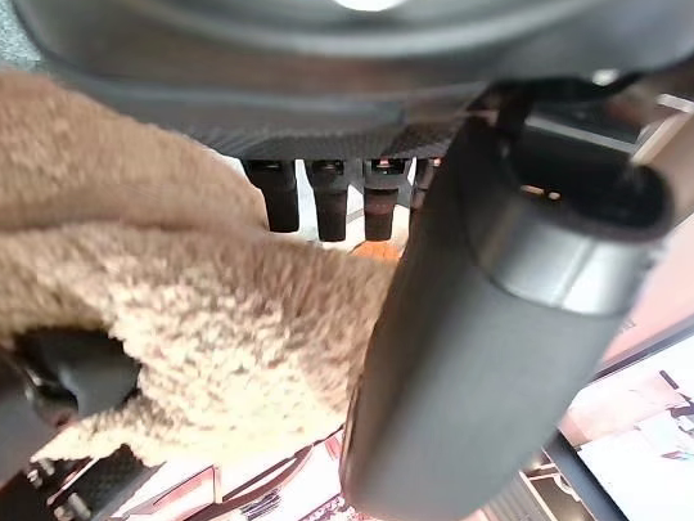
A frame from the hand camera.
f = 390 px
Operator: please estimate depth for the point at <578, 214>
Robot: approx. 5.0 cm
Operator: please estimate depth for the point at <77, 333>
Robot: approx. 10.2 cm
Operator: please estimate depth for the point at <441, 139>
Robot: approx. 7.4 cm
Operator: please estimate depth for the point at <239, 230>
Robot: approx. 12.1 cm
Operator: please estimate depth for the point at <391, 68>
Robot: approx. 5.2 cm
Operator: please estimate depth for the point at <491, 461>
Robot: approx. 7.4 cm
